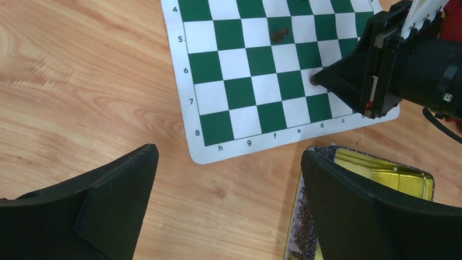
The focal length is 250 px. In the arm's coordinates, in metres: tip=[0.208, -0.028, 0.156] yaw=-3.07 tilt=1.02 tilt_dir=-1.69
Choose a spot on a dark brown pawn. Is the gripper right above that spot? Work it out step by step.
Dark brown pawn: at (282, 32)
Spot straight below the gripper: (190, 152)
Offset right in the image: about 0.103 m
Offset up in the image: about 0.149 m
Image right, in the arm's axes = (cos(yaw), sin(yaw)) = (cos(-3.07), sin(-3.07)) = (-0.997, -0.072)
Image up, in the arm's axes = (-sin(yaw), cos(yaw)) = (0.072, -0.997)
Move = offset right * image right + offset up * image up = 0.103 * (-0.997, -0.072) + 0.149 * (0.072, -0.997) = (-0.092, -0.156) m
Goal = tip + move = (0.208, -0.028) + (-0.092, -0.156) = (0.116, -0.184) m
Distance to move = sqrt((-0.092)^2 + (-0.156)^2) = 0.181 m
Lined up (within 0.02 m)? 0.181 >= 0.02, so no
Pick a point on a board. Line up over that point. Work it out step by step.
Board: at (254, 107)
Spot straight below the gripper: (190, 152)
Offset right in the image: about 0.078 m
Offset up in the image: about 0.058 m
Image right, in the arm's axes = (cos(yaw), sin(yaw)) = (cos(-3.07), sin(-3.07)) = (-0.997, -0.072)
Image up, in the arm's axes = (-sin(yaw), cos(yaw)) = (0.072, -0.997)
Move = offset right * image right + offset up * image up = 0.078 * (-0.997, -0.072) + 0.058 * (0.072, -0.997) = (-0.074, -0.063) m
Goal = tip + move = (0.208, -0.028) + (-0.074, -0.063) = (0.134, -0.091) m
Distance to move = sqrt((-0.074)^2 + (-0.063)^2) = 0.097 m
Lined up before the move (within 0.02 m)? 0.097 >= 0.02, so no
